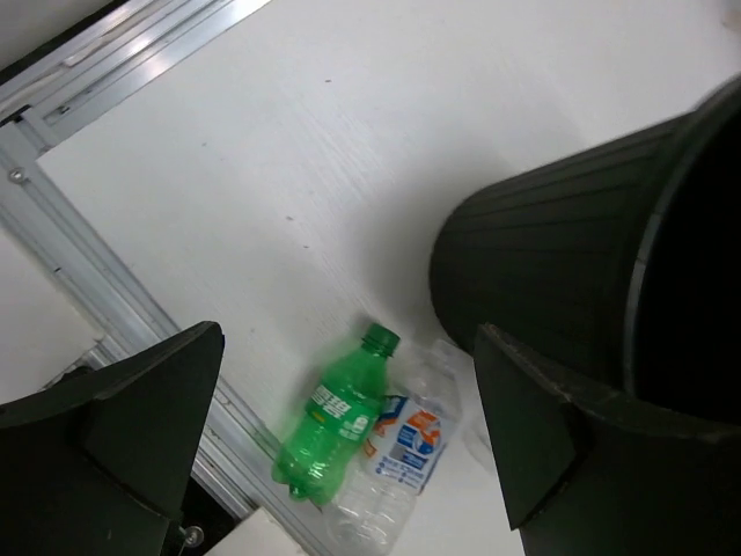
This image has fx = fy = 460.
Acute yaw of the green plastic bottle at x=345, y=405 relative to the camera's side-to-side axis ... 61°
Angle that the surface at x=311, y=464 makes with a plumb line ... 70°
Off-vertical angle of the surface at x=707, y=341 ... 72°
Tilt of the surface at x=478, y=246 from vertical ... 5°
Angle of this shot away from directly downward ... 15°
